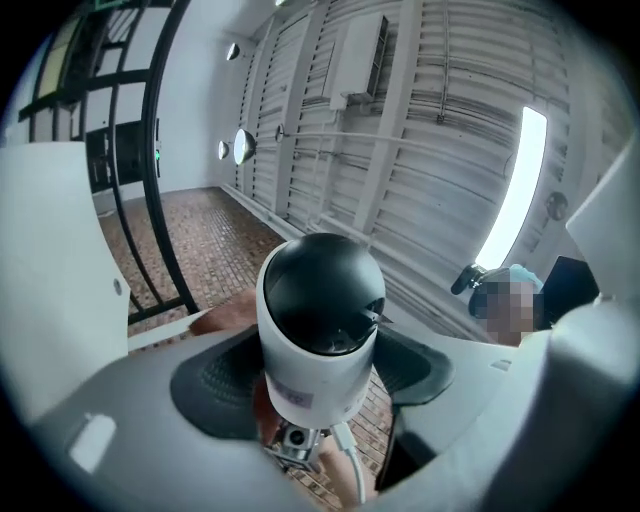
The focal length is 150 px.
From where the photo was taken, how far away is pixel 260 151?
3373 mm

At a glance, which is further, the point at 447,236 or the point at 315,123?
the point at 315,123

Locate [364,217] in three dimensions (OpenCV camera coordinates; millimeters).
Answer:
(499, -392, 1626)

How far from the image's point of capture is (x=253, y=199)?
4188 mm

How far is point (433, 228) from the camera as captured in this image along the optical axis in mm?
1399

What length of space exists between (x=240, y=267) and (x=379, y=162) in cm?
187.1

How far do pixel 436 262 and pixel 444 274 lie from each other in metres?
0.17

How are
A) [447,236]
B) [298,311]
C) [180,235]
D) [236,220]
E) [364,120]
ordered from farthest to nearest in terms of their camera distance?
[236,220]
[180,235]
[364,120]
[447,236]
[298,311]

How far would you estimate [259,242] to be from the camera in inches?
83.79

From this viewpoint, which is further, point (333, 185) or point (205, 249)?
point (333, 185)

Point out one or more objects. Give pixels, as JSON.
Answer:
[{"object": "white cable", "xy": [343, 436]}]

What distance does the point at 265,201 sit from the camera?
12.243 feet

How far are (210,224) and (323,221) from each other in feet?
6.47

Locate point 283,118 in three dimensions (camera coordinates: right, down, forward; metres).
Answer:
(-0.615, -2.288, 2.042)

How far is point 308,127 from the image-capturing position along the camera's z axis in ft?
7.04

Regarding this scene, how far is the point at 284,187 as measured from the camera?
2794mm

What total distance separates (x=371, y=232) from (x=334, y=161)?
1073 mm

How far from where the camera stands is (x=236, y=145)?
1.80m
